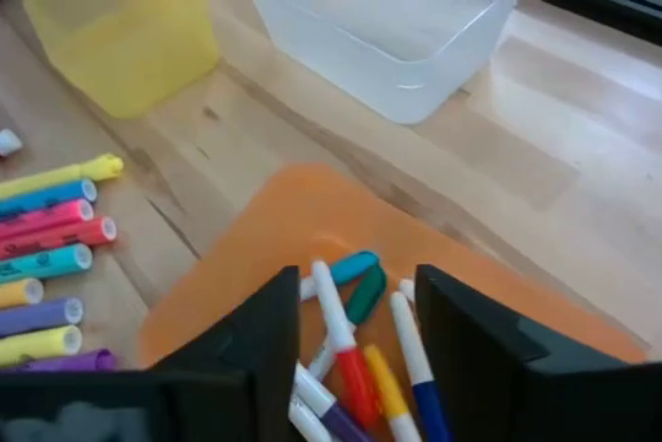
forward gap from the gripper tips along the gripper's axis to the long yellow marker at pixel [102, 167]:
208mm
the pale purple marker at pixel [53, 313] from fingertips, gripper axes:
left by 185mm, down by 89mm, forward by 119mm
the yellow cap at pixel [394, 403] along-axis offset from fingertips:
58mm
in-plane offset from the gripper's centerline to the yellow cap at pixel [394, 403]:
right by 22mm, down by 99mm
